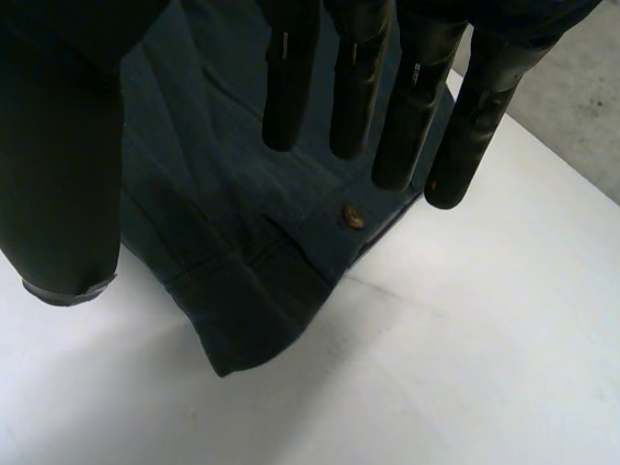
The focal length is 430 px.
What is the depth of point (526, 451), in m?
0.24
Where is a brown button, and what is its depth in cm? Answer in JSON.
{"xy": [354, 218], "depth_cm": 29.5}
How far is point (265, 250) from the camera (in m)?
0.25
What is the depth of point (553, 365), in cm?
29.5
